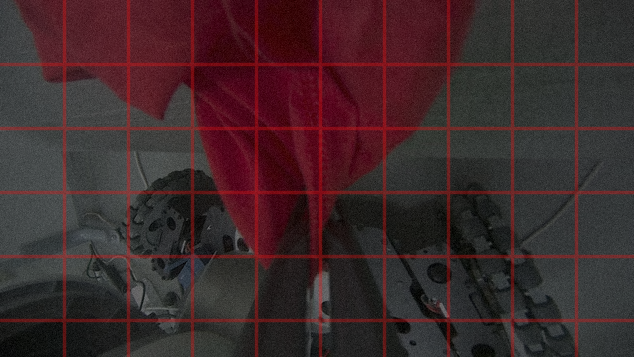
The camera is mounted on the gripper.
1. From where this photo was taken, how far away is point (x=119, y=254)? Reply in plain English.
From the viewpoint of this photo, point (x=119, y=254) is 30.3 inches away.
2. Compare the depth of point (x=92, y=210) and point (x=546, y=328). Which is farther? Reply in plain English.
Comparing how far point (x=92, y=210) and point (x=546, y=328) are from the camera, the farther is point (x=92, y=210).
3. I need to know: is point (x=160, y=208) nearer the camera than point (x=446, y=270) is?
Nope.
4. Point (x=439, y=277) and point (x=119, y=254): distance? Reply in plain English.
Measured in 3D, the distance from point (x=439, y=277) to point (x=119, y=254) is 37.2 inches.
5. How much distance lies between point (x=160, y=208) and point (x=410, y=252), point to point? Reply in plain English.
The distance from point (x=160, y=208) to point (x=410, y=252) is 15.9 inches.
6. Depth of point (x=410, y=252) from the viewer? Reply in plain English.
The camera is separated from point (x=410, y=252) by 10.2 inches.
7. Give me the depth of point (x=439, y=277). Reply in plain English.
The distance between the lens and point (x=439, y=277) is 9.8 inches.
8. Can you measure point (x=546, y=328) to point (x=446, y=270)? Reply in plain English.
The estimated distance from point (x=446, y=270) to point (x=546, y=328) is 3.4 inches.
